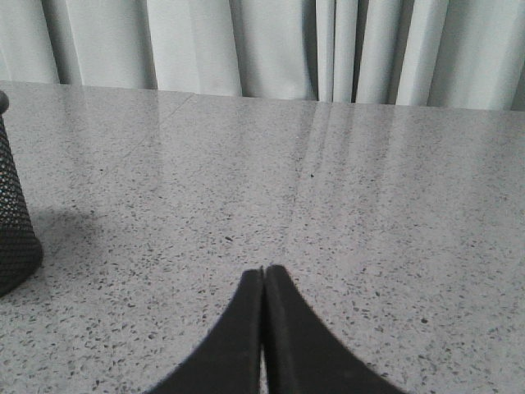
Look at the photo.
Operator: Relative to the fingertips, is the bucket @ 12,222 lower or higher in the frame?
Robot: In the frame, the bucket @ 12,222 appears higher than the fingertips.
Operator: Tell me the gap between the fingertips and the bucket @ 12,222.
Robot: I estimate 6.8 in.
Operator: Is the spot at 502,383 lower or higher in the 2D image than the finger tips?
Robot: In the 2D image, the spot at 502,383 appears lower than the finger tips.
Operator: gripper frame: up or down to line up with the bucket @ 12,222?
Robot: Move down.
